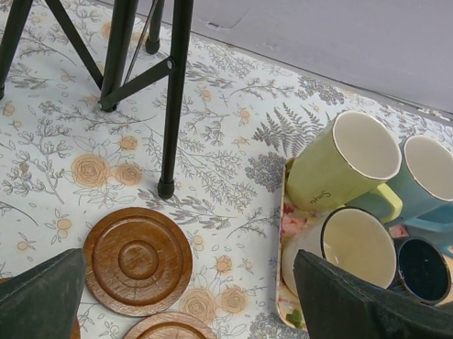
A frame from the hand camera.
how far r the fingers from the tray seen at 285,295 0.279 meters.
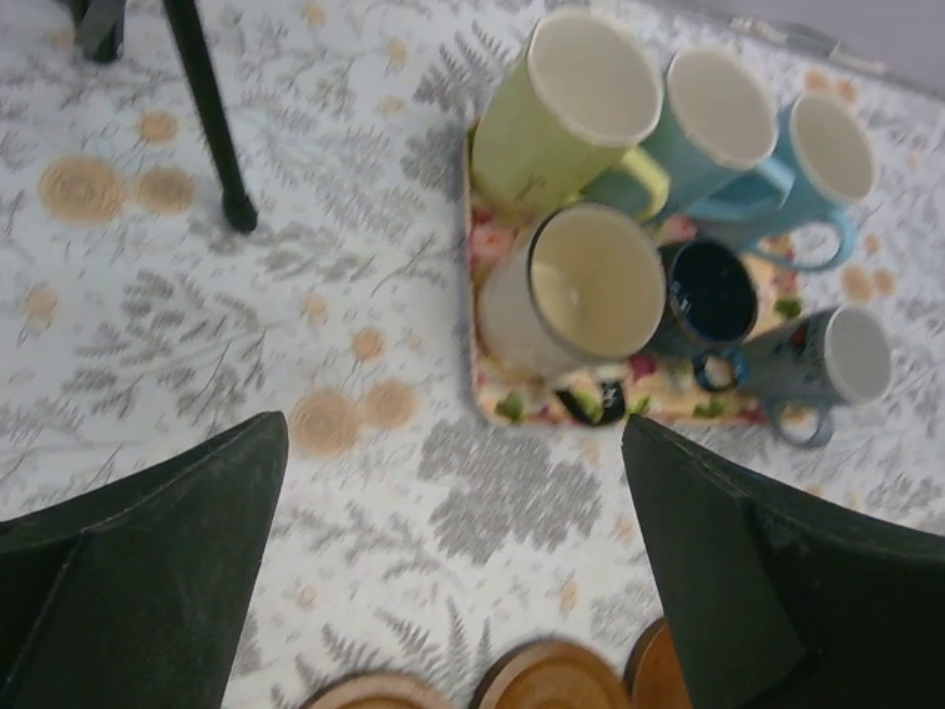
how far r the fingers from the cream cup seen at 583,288 0.261 meters.
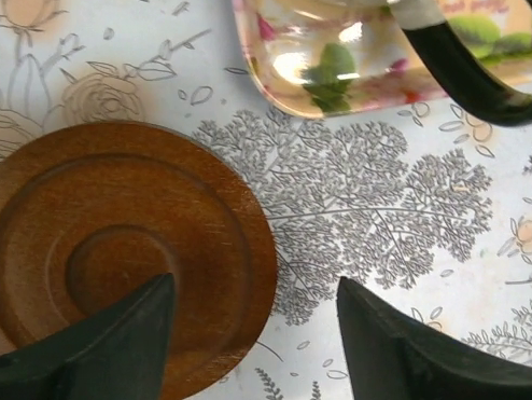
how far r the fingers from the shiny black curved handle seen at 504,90 0.095 meters.
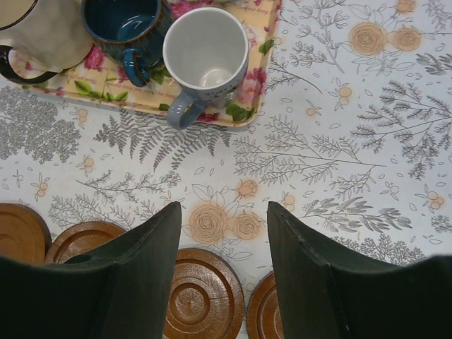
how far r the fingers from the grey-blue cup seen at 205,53 0.174 meters.
